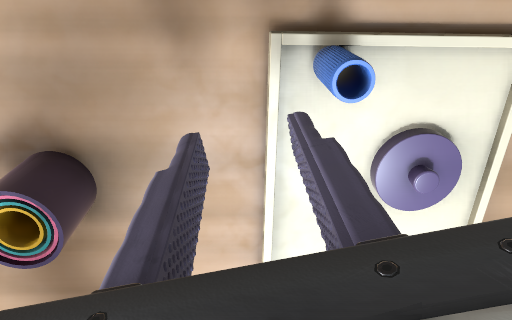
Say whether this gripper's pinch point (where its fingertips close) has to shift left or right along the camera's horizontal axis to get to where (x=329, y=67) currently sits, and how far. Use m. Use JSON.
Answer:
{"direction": "right", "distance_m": 0.051}

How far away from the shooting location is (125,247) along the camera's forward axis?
0.113 m

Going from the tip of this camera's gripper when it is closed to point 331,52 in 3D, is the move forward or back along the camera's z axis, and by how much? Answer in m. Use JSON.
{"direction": "forward", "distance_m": 0.037}

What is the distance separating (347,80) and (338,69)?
4.2 cm

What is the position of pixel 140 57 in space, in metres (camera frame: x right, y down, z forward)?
(-0.087, -0.077, 0.275)

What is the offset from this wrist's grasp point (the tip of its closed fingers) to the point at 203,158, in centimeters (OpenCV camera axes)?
(-2.4, 0.9, -0.7)

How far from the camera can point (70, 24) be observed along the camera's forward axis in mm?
263

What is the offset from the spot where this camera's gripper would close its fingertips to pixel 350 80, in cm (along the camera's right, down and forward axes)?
(7.0, -4.5, 4.3)

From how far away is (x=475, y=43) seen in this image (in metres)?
0.265

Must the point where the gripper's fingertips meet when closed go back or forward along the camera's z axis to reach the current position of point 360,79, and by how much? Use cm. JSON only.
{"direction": "forward", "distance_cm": 2.8}

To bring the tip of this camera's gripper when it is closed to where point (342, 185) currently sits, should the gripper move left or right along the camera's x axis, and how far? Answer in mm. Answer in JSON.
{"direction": "right", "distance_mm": 34}

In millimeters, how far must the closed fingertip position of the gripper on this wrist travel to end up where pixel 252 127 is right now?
96

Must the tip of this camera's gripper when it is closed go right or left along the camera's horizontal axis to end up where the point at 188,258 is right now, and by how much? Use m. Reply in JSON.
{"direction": "left", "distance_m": 0.019}

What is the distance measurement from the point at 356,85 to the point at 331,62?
2.4cm

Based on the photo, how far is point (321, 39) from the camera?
0.848ft

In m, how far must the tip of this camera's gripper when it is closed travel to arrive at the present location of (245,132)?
0.097

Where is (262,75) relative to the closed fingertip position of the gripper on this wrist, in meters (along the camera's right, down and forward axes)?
(0.010, -0.056, 0.076)

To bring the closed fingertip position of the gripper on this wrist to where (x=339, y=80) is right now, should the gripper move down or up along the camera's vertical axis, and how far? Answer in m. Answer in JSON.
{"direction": "up", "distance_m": 0.047}

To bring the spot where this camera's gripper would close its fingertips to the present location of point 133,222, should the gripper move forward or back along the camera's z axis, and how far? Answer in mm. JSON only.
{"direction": "back", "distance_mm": 82}

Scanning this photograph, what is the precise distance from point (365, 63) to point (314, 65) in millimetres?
57
